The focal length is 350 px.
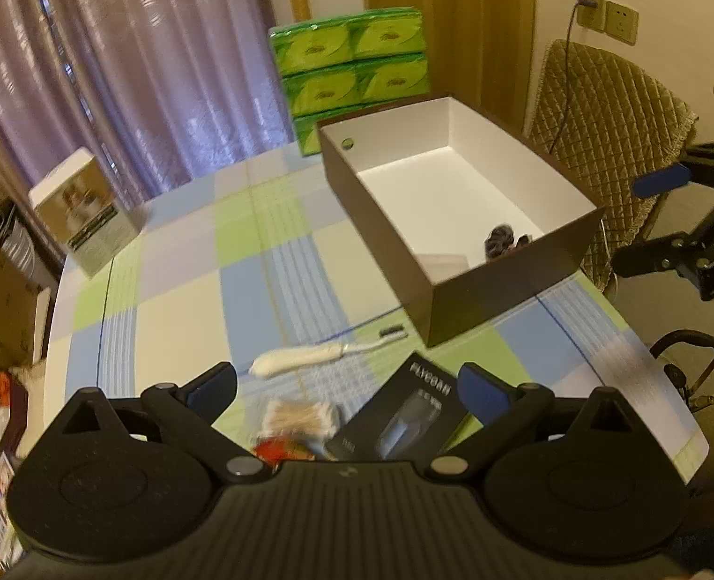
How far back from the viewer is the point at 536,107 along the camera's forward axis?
29.81 inches

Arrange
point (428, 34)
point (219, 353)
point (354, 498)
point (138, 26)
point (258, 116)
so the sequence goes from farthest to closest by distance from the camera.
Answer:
1. point (258, 116)
2. point (138, 26)
3. point (428, 34)
4. point (219, 353)
5. point (354, 498)

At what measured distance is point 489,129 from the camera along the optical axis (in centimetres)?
47.1

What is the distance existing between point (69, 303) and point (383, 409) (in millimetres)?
577

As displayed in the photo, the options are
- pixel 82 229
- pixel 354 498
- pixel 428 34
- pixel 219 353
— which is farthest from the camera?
pixel 428 34

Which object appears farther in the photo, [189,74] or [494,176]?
[189,74]

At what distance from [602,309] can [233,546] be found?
0.472 metres

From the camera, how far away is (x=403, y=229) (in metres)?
0.488

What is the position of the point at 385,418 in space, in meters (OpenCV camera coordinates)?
(0.025, 0.113, 0.292)

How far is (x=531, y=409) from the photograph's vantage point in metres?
0.081

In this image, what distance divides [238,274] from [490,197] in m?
0.401

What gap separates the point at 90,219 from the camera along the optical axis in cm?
45.9

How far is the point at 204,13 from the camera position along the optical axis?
91.9 centimetres

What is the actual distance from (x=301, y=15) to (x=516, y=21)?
60.1 centimetres

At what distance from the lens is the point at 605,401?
0.248 ft

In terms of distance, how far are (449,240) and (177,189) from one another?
0.544 metres

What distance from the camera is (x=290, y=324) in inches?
16.45

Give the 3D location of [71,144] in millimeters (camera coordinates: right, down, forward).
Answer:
(-1155, -586, 969)

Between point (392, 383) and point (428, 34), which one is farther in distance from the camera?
point (428, 34)

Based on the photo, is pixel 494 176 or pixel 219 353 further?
pixel 494 176

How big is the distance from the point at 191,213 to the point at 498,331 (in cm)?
53.6

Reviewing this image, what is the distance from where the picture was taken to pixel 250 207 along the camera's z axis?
0.565m

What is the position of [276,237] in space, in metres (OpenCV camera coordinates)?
(-0.121, -0.078, 0.512)
